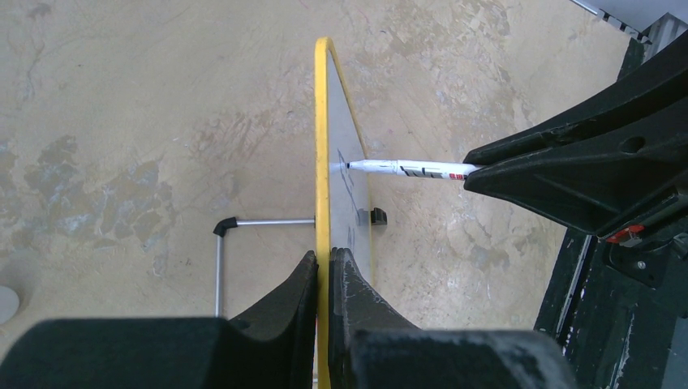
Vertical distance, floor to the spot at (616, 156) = 22.8 centimetres
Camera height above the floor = 35.9 centimetres
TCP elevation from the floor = 20.9 centimetres
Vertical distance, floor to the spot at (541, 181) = 19.4 centimetres
